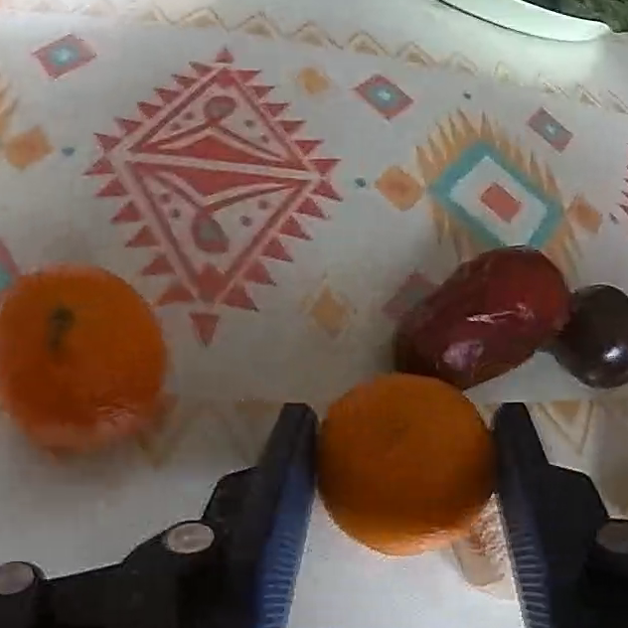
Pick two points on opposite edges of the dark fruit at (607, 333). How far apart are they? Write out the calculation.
Real size ≈ 2.7 cm
Opposite edges: (585, 384), (625, 295)
Size in the image = √((625 − 585)² + (384 − 295)²) = 98 px
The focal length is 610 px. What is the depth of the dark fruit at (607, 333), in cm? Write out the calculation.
Distance = focal length × real size / size in the image = 610 × 2.7 / 98 = 16.8 cm
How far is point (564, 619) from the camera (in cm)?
6.9
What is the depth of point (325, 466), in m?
0.112
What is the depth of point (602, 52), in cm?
31.0
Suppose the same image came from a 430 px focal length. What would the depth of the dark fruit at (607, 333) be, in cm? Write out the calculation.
Distance = focal length × real size / size in the image = 430 × 2.7 / 98 = 11.8 cm
